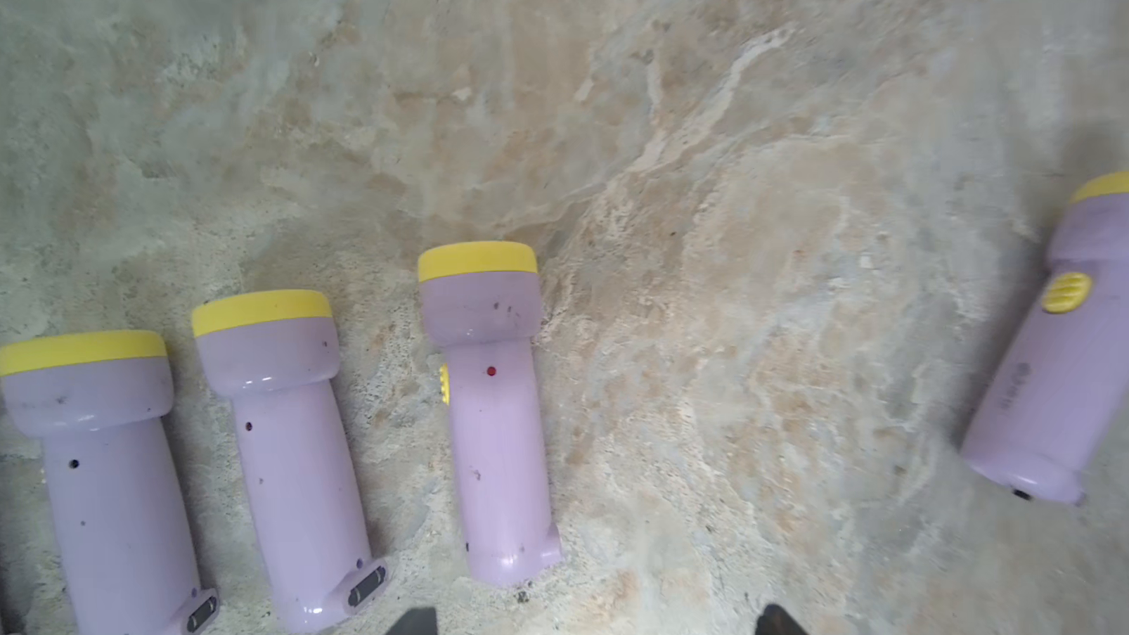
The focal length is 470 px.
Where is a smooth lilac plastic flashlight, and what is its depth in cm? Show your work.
Pixel: (481, 280)
Edge pixels: (474, 241), (512, 583)
Apparent span = √((512 − 474)² + (583 − 241)²) = 344 px
Actual span ≈ 11.7 cm
Depth = focal length × actual span / apparent span = 470 × 11.7 / 344 = 16.0 cm
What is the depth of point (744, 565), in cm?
20.9
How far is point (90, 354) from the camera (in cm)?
16.7
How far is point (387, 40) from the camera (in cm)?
20.6
